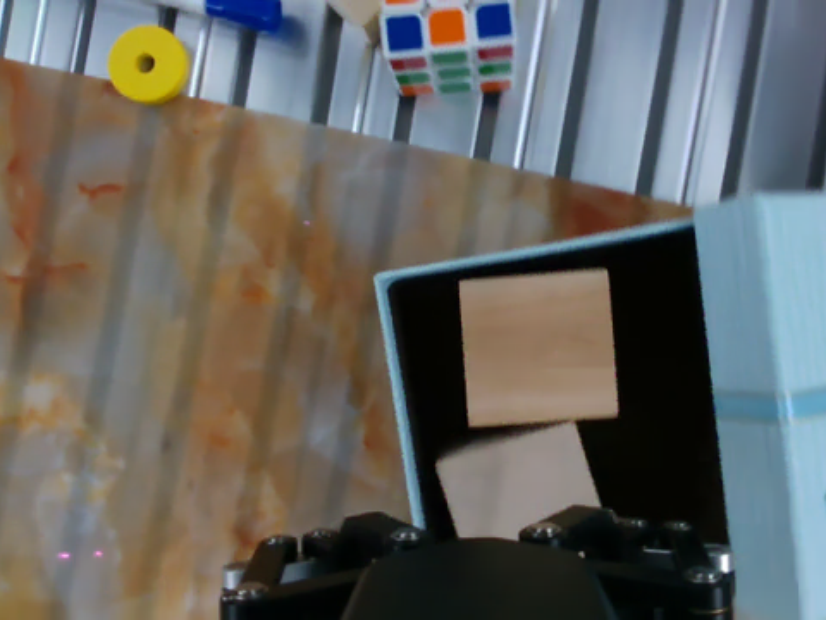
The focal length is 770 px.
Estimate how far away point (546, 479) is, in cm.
30.6
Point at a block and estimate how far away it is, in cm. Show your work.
Position in the image: (534, 317)
Opposite edges: (465, 354), (612, 342)
Size in pixels = sqrt((612 - 465)**2 + (354 - 342)**2) = 147 px
Real size ~ 5.9 cm
Distance = focal length * real size / size in pixels = 770 * 5.9 / 147 = 30.9 cm
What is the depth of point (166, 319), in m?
0.370
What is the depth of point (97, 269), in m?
0.370
